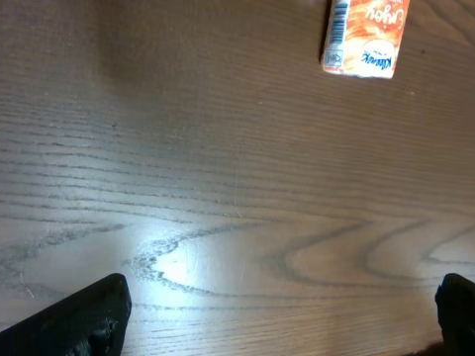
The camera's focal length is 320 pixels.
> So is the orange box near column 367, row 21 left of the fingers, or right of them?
I'm going with right.
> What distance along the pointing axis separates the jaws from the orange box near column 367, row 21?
The orange box near column 367, row 21 is 17.5 centimetres ahead.
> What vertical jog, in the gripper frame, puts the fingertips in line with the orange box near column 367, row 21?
Go 7.3 centimetres up.
